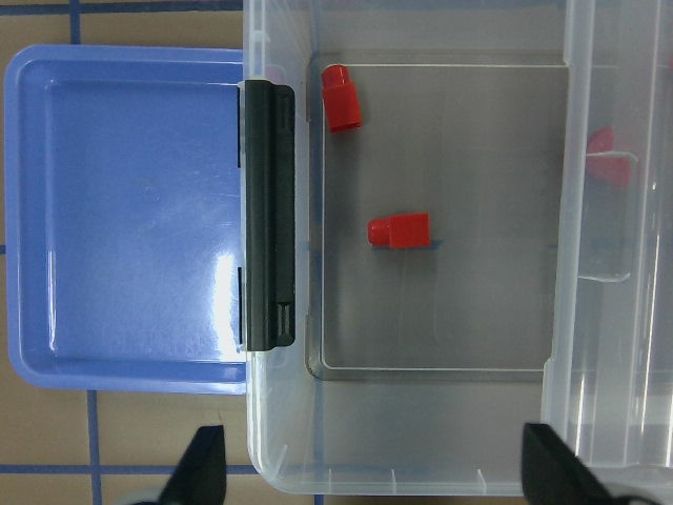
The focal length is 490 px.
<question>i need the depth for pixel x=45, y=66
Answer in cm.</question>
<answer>Around 47.0 centimetres.</answer>
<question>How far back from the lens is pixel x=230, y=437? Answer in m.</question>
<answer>About 0.513 metres.</answer>
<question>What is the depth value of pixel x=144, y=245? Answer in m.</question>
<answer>0.498 metres or so.</answer>
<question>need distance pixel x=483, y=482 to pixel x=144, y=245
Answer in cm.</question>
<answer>approx 37.9 centimetres</answer>
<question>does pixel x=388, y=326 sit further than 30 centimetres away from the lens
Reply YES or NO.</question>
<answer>YES</answer>
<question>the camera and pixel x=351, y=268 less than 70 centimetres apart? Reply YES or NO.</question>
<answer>YES</answer>
